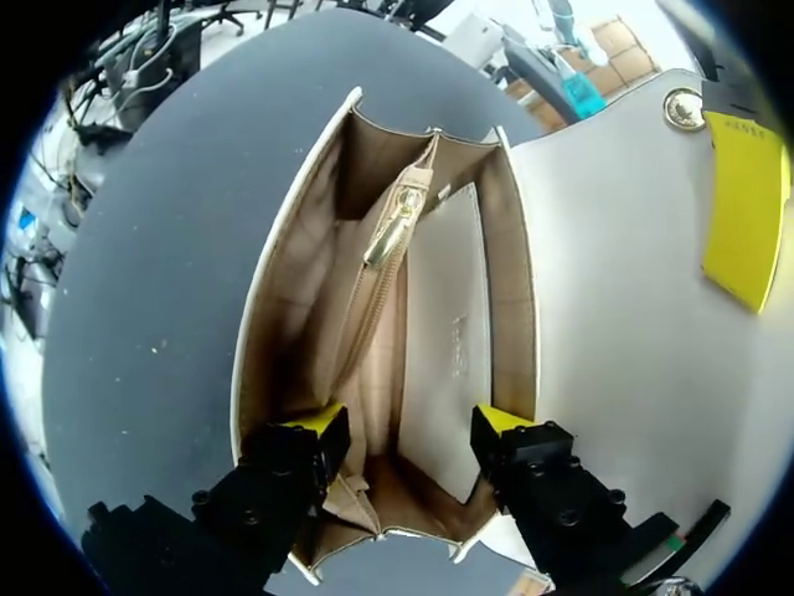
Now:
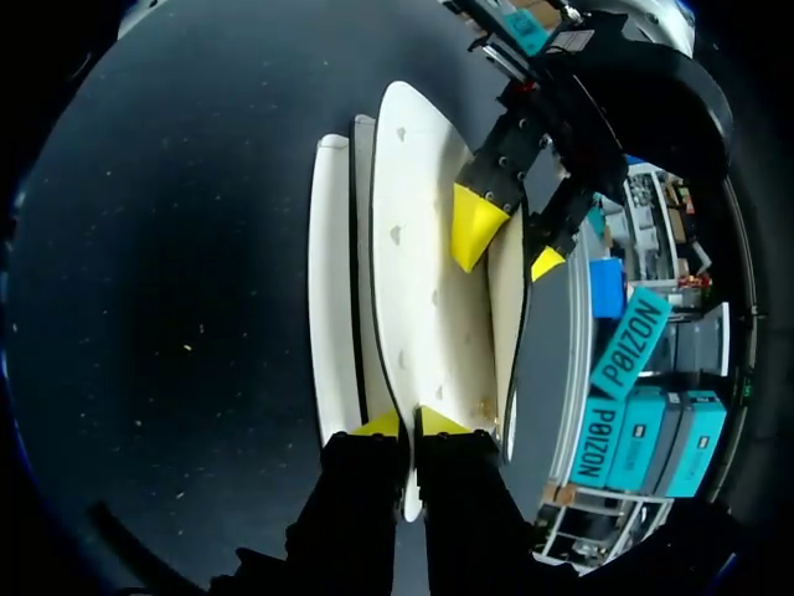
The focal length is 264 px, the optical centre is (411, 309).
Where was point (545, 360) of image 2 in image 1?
hidden
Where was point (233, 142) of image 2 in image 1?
[208, 223]
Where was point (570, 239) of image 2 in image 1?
moved
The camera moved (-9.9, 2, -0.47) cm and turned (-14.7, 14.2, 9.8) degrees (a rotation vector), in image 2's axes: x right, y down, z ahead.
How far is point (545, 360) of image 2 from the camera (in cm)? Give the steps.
Match in image 1: hidden, so can't triangulate
Depth by eye ≈ 33.7 cm
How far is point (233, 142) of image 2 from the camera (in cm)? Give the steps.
Match in image 1: (208, 223)
Lens distortion: too large to triangulate
Depth by eye ≈ 8.8 cm
